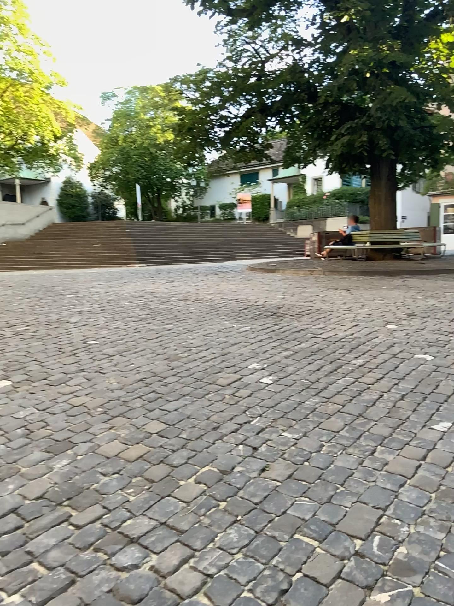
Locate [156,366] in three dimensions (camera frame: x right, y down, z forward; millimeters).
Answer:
(-596, 601, 4293)

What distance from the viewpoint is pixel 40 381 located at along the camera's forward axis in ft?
13.1

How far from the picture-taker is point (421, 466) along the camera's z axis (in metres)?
2.53

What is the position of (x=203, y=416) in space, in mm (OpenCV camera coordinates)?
(-146, 772, 3238)

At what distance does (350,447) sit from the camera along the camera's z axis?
276 centimetres

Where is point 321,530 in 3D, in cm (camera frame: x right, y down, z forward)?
(39, 96, 206)

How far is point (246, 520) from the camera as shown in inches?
84.2

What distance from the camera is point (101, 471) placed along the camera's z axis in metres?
2.59

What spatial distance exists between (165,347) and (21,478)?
2418 millimetres

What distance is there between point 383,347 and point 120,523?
10.6 ft

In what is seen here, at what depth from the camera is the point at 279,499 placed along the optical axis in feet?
7.51

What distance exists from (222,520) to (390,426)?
1339 mm

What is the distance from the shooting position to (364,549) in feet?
6.39

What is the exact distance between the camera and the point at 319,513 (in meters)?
2.17

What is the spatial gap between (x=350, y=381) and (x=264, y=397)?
73 centimetres

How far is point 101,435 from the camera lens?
300cm

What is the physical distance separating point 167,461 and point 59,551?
30.3 inches

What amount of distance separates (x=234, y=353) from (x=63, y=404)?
66.7 inches
